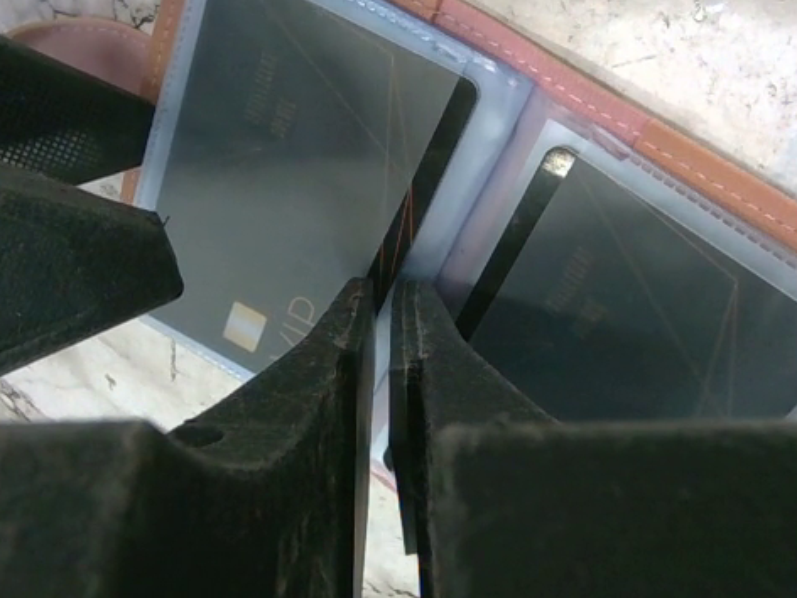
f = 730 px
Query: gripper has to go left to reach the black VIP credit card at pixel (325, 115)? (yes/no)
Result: yes
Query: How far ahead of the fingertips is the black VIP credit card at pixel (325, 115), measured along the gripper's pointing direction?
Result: 0.9 inches ahead.
